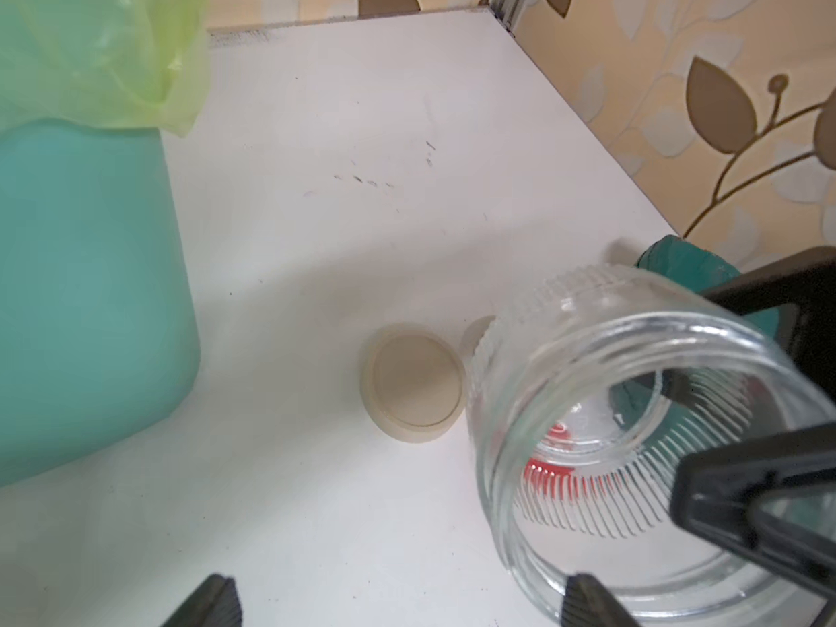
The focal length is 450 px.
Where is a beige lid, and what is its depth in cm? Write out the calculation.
Pixel: (414, 381)
Edge pixels: (412, 325), (412, 442)
Span in the image = 442 - 325 = 117 px
Real span ≈ 8.7 cm
Depth = focal length · real span / span in the image = 450 · 8.7 / 117 = 33.5 cm
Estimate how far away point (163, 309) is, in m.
0.204
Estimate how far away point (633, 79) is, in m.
0.569
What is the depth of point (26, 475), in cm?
25.6
